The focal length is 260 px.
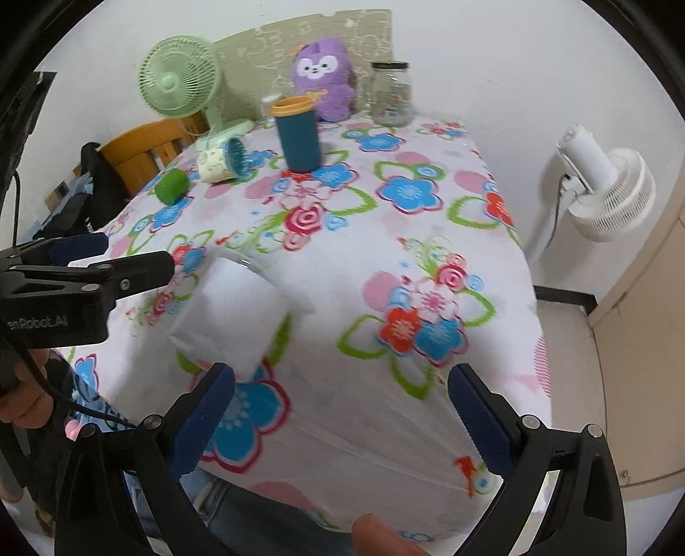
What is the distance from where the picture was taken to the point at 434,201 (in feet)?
0.932

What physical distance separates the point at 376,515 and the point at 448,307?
163mm

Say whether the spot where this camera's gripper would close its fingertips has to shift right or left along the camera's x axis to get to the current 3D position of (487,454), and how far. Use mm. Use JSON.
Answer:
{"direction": "right", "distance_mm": 50}

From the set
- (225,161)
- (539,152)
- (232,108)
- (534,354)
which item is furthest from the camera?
(232,108)

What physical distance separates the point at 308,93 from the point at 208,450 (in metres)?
0.626

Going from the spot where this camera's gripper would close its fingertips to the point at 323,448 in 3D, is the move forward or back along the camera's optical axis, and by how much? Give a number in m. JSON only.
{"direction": "forward", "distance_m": 0.019}

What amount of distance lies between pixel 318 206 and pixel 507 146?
0.594 meters

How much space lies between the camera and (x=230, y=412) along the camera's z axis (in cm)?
16.6

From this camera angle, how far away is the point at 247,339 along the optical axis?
0.157m

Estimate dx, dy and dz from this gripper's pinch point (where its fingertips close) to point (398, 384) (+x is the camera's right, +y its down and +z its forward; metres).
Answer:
(0.038, 0.027, 0.040)

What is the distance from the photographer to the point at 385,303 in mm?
209

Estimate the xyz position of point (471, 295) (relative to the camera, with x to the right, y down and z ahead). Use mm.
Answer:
(110, 3, 203)

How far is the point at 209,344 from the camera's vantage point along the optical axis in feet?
0.475

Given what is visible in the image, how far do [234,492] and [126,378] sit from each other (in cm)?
15.9

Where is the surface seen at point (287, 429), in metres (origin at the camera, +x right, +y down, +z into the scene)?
(-0.036, 0.092, 0.158)

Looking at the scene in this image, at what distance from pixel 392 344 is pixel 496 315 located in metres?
0.092

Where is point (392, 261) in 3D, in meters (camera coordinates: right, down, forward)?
(0.047, -0.028, 0.234)

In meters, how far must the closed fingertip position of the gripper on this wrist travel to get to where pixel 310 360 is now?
0.064

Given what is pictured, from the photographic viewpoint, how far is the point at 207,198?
0.356m

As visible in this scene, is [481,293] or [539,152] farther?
[539,152]

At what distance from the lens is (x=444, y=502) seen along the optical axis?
11.6 cm

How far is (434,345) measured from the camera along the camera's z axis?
182 mm

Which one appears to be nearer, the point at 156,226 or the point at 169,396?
the point at 169,396

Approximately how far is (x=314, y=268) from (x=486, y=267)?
16.2cm

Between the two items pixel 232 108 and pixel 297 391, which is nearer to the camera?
pixel 297 391

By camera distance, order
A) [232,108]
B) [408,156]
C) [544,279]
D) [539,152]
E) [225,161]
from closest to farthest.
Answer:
[225,161] → [408,156] → [539,152] → [232,108] → [544,279]

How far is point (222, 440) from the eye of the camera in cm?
15.3
